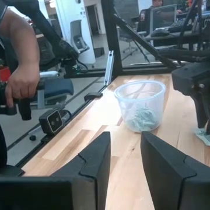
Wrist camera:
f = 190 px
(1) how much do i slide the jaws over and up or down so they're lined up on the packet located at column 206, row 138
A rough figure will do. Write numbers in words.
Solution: right: seventeen centimetres, down: twelve centimetres
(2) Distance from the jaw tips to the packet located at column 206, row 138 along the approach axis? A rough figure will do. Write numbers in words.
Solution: twenty centimetres
